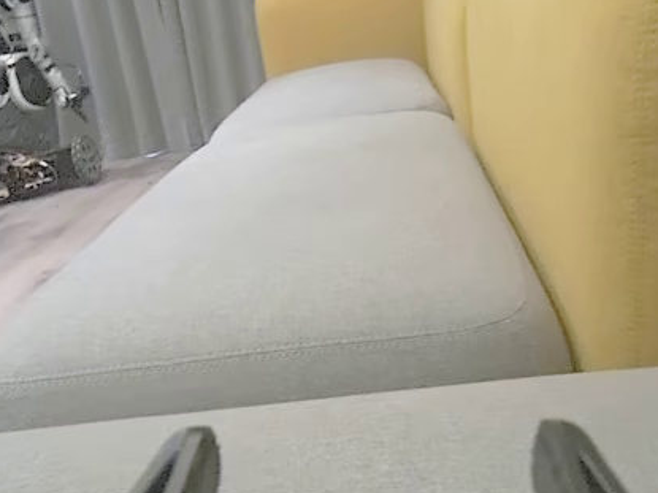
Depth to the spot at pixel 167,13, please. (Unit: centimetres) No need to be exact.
Around 380 centimetres.

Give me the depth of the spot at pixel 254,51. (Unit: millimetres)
About 3821 millimetres from the camera.

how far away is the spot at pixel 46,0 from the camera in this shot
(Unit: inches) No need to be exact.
Around 150 inches.

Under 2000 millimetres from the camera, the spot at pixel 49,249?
No.

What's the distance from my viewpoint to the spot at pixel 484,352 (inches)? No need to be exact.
Maybe 25 inches.

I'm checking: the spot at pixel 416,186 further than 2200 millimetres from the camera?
No.

